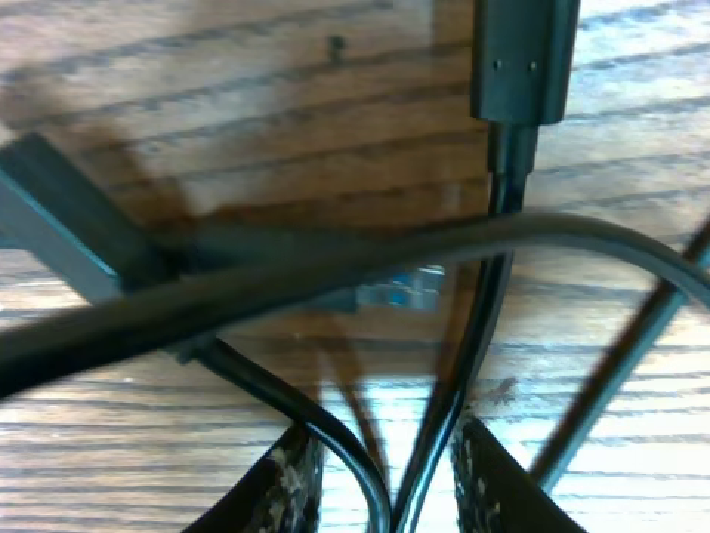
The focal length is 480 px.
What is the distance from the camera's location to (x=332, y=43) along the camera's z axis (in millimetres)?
72

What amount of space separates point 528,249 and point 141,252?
6.2cm

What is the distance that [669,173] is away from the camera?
0.242 feet

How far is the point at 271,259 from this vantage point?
0.266 feet

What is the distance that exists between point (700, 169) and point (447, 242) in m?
0.045

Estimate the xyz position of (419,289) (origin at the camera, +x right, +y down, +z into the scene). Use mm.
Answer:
(11, 4, 79)

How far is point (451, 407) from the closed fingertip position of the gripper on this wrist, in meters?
0.014

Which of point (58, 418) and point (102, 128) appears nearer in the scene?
point (102, 128)

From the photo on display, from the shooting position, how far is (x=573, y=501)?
98 millimetres

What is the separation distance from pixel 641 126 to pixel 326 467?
0.086 metres

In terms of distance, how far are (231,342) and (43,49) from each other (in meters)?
0.055

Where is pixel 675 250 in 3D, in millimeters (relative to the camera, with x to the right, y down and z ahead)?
(55, -3, 78)

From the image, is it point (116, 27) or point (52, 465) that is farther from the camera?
point (52, 465)

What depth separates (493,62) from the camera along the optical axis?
0.211 feet

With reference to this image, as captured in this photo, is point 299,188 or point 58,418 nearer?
point 299,188

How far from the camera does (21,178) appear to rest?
7.2 cm

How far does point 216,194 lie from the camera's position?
0.081 m

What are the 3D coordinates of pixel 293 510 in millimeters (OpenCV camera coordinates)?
(-9, 36, 72)

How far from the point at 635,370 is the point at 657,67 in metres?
0.054

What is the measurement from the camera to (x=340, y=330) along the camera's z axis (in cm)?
8.8

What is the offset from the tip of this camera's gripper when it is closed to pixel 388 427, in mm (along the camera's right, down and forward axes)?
(0, -2, 0)

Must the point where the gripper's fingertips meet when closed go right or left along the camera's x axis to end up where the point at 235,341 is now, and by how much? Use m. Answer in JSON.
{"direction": "left", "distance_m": 0.029}

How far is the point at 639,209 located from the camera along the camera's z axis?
0.076 metres

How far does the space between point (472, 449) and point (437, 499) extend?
0.104 feet
